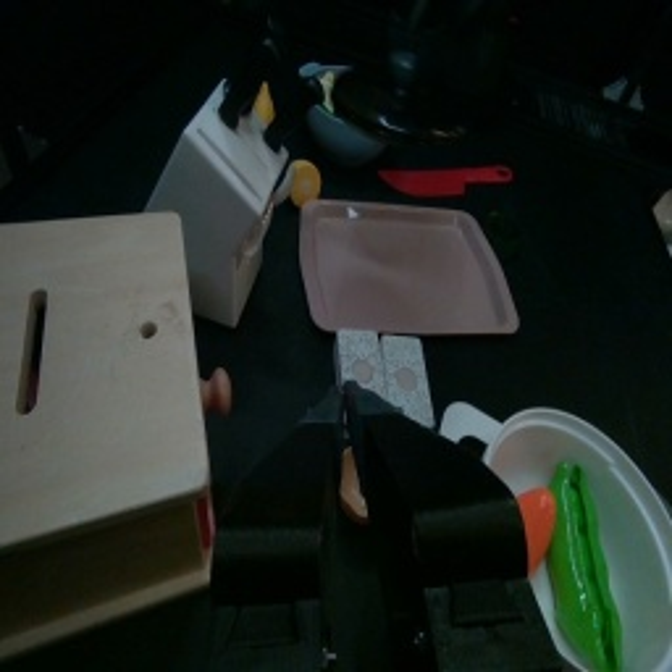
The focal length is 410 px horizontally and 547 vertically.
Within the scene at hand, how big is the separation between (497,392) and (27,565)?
0.360 metres

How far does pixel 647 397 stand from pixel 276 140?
1.347ft

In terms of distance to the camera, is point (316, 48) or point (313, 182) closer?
point (313, 182)

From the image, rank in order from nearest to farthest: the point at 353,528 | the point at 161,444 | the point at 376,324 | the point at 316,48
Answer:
1. the point at 161,444
2. the point at 353,528
3. the point at 376,324
4. the point at 316,48

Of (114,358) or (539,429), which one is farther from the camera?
(539,429)

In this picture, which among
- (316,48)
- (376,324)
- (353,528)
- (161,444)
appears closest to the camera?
(161,444)

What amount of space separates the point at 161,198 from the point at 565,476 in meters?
0.346

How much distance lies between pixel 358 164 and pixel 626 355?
0.352 m

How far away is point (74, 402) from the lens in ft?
0.663

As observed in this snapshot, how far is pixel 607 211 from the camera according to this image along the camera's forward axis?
0.590 m

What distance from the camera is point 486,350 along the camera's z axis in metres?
0.411

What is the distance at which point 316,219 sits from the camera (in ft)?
1.534

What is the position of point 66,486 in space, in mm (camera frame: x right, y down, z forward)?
(-121, 50, 183)

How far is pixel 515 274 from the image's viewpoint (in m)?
0.484

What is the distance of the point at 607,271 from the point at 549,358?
174 mm

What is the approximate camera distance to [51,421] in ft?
0.642

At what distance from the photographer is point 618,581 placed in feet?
0.943

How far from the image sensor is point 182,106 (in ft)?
1.812

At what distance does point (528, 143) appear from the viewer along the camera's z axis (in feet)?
2.143

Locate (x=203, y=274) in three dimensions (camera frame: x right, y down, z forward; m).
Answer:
(-0.110, -0.040, 0.338)

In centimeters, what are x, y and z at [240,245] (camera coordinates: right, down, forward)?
(-7.6, -5.5, 32.1)

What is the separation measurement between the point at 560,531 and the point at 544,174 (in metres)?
0.458

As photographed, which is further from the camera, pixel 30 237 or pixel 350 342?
pixel 350 342
